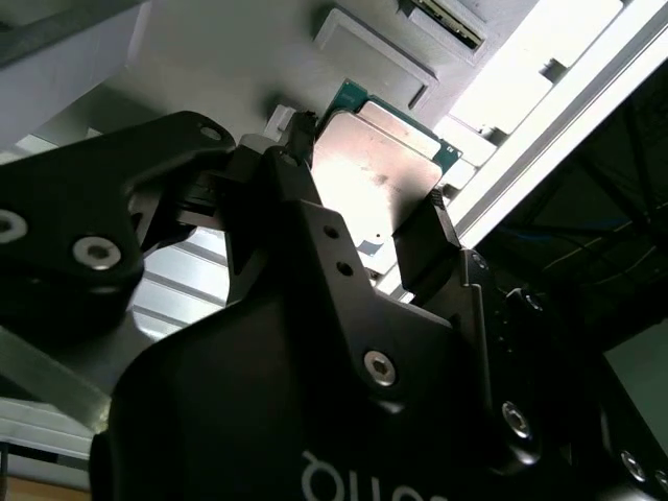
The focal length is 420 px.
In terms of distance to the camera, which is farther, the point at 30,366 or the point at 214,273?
the point at 214,273

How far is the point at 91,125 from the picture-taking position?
0.702 ft

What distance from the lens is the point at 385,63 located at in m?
0.182

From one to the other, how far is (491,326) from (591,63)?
0.566 ft

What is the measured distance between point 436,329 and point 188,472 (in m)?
0.063

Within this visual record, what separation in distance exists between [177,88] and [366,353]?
0.181 meters

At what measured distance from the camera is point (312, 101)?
0.664 ft

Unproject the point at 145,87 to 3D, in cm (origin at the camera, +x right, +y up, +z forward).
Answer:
(-9.0, 7.9, 19.9)

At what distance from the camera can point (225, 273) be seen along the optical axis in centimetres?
28.8

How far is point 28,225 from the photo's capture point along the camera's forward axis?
0.061 meters

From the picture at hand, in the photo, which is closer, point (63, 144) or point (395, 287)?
point (63, 144)

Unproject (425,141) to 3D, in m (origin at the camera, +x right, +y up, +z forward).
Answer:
(0.031, 0.035, 0.136)

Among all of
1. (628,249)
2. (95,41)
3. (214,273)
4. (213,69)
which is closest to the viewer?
(95,41)

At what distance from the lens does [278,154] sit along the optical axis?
4.37 inches

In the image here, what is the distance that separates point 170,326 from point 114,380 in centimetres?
28.3

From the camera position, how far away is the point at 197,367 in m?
0.061

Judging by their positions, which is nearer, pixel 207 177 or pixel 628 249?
pixel 207 177

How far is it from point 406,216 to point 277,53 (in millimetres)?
100

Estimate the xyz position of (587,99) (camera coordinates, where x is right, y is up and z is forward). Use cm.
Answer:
(13.1, 7.7, 21.0)

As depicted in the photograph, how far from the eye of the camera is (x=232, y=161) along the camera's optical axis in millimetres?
112

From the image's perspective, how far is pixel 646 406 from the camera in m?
1.012

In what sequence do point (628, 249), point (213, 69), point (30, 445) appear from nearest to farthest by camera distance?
point (213, 69) → point (30, 445) → point (628, 249)

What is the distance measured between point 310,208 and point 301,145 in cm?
4.0
